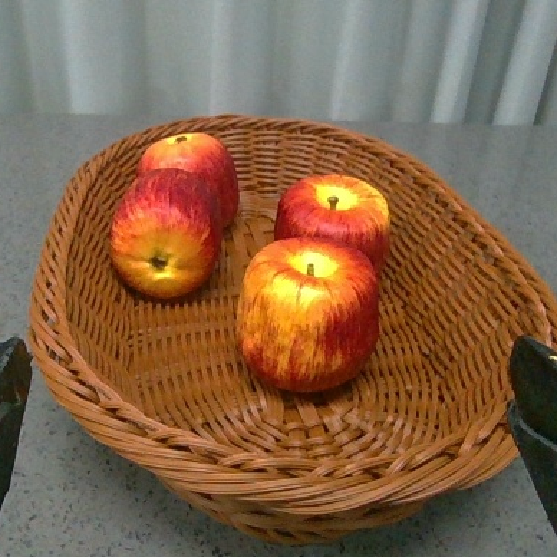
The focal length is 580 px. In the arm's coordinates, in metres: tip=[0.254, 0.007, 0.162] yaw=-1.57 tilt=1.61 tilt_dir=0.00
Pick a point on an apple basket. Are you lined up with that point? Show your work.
Apple basket: pixel (290, 468)
Spot straight below the gripper: below the picture
Gap right in the picture ~ 0.018 m
Gap up in the picture ~ 0.040 m
Picture right, in the arm's axes = (cos(yaw), sin(yaw)) = (cos(-1.57), sin(-1.57)) = (0.001, -1.000)
Picture up, in the arm's axes = (-sin(yaw), cos(yaw)) = (1.000, 0.001)
Move = gap right * picture right + gap up * picture up = 0.018 * (0.001, -1.000) + 0.040 * (1.000, 0.001) = (0.040, -0.018) m
Target = tip + move = (0.254, 0.007) + (0.040, -0.018) = (0.294, -0.011) m
Distance to move = sqrt(0.040**2 + (-0.018)**2) = 0.044 m
Lined up (within 0.02 m)? 0.044 >= 0.02, so no
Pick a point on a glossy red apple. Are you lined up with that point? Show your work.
Glossy red apple: pixel (195, 152)
Spot straight below the gripper: below the picture
Gap right in the picture ~ -0.015 m
Gap up in the picture ~ 0.269 m
Picture right, in the arm's axes = (cos(yaw), sin(yaw)) = (cos(-1.57), sin(-1.57)) = (0.001, -1.000)
Picture up, in the arm's axes = (-sin(yaw), cos(yaw)) = (1.000, 0.001)
Move = gap right * picture right + gap up * picture up = -0.015 * (0.001, -1.000) + 0.269 * (1.000, 0.001) = (0.269, 0.015) m
Target = tip + move = (0.254, 0.007) + (0.269, 0.015) = (0.523, 0.022) m
Distance to move = sqrt(0.269**2 + 0.015**2) = 0.269 m
Lined up (within 0.02 m)? 0.269 >= 0.02, so no
